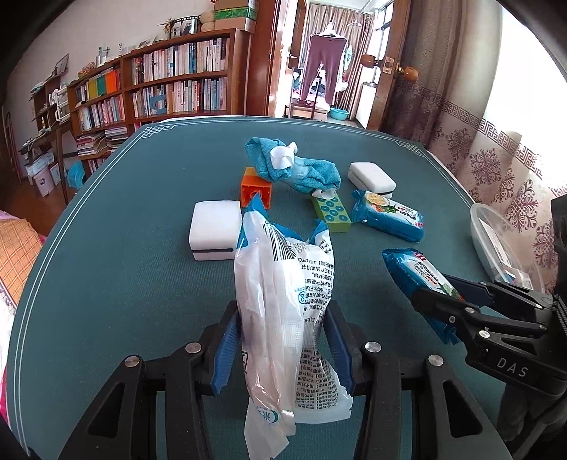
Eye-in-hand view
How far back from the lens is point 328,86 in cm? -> 198.0 cm
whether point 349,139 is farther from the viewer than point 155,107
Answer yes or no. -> no
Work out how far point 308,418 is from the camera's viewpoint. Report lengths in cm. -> 8.6 cm
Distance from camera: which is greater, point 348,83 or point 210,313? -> point 348,83
